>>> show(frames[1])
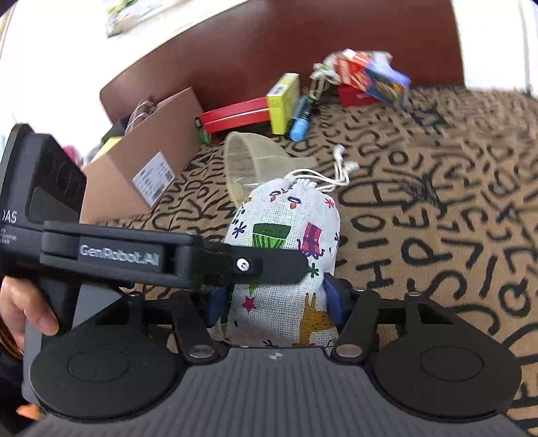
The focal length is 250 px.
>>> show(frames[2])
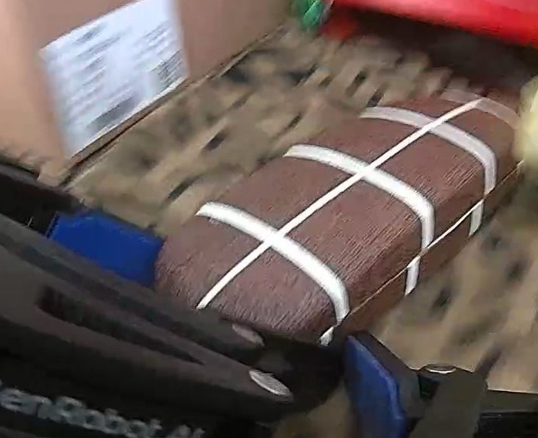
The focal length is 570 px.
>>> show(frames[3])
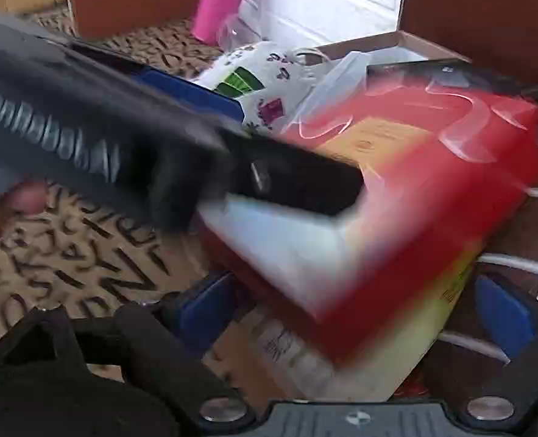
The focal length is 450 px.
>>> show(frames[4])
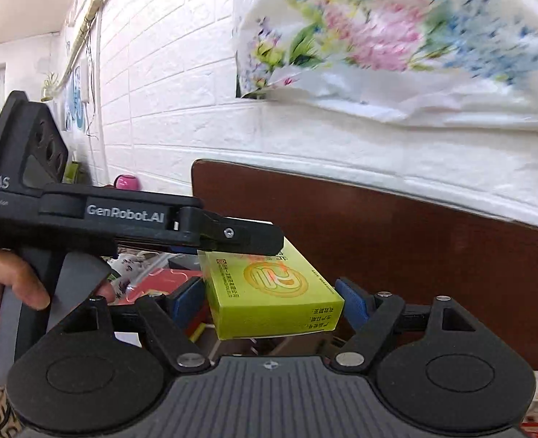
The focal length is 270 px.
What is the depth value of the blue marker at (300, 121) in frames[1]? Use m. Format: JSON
{"answer_m": 0.321}
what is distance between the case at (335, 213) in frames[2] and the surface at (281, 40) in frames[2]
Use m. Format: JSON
{"answer_m": 0.224}
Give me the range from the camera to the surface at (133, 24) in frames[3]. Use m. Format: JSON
{"answer_m": 0.711}
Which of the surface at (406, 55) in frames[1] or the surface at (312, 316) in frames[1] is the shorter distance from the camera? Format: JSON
{"answer": "surface at (312, 316) in frames[1]"}
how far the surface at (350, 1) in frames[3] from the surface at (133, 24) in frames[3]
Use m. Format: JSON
{"answer_m": 0.405}
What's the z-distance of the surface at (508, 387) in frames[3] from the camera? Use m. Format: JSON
{"answer_m": 0.060}
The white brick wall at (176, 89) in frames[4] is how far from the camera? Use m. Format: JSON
{"answer_m": 0.498}
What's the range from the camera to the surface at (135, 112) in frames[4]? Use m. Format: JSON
{"answer_m": 0.639}
